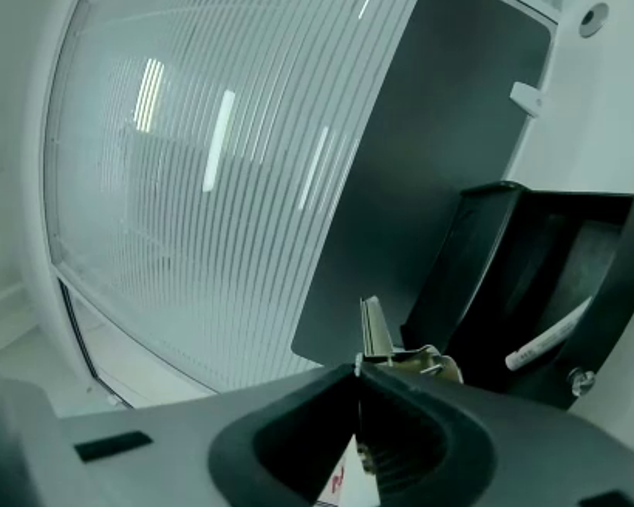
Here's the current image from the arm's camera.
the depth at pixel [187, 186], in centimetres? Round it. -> approx. 51 cm
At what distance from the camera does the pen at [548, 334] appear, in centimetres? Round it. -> approx. 13 cm
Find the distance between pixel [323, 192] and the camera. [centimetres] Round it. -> approx. 42 cm
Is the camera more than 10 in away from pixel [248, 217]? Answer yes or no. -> yes
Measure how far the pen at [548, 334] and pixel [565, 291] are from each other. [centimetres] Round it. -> approx. 5 cm
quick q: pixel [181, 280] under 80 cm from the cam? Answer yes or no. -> yes
